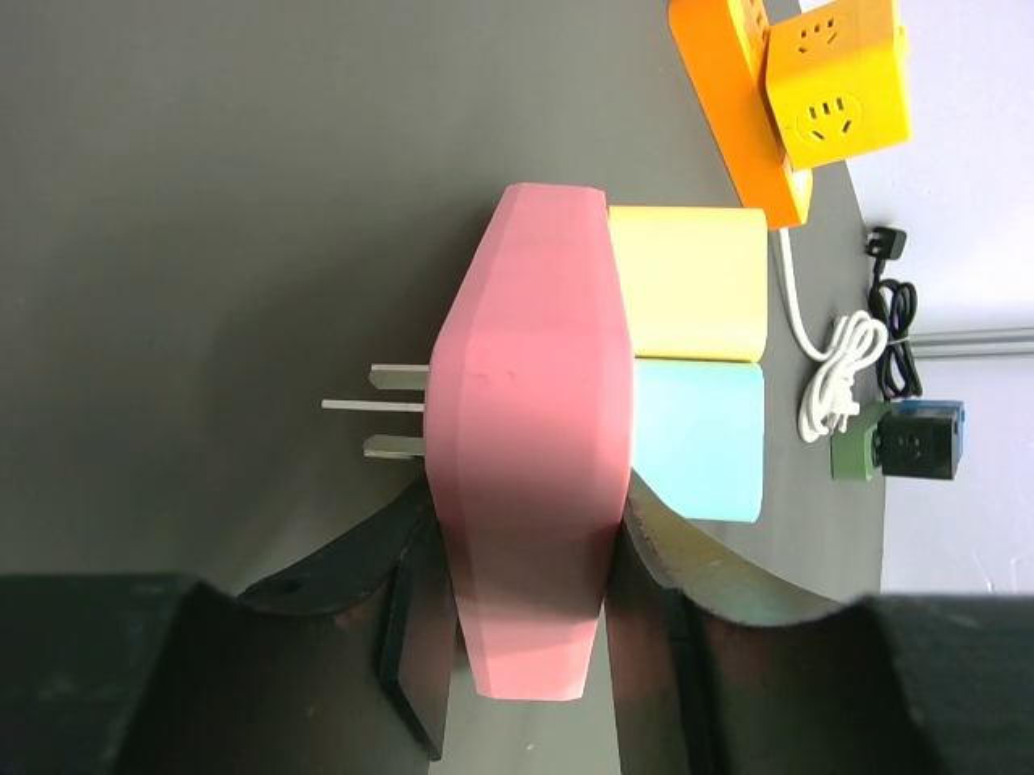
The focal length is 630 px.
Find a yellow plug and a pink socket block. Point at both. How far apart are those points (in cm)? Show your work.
Yellow plug: pixel (834, 79), depth ≈ 30.2 cm
Pink socket block: pixel (529, 383), depth ≈ 9.3 cm
Gap across the image ≈ 21.0 cm
Depth gap = 30.2 - 9.3 = 20.9 cm
Distance = √(gap across the image² + depth gap²) = √(21.0² + 20.9²) = 29.6 cm
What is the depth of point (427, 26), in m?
0.183
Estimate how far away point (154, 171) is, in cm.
12.5
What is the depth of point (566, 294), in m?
0.108
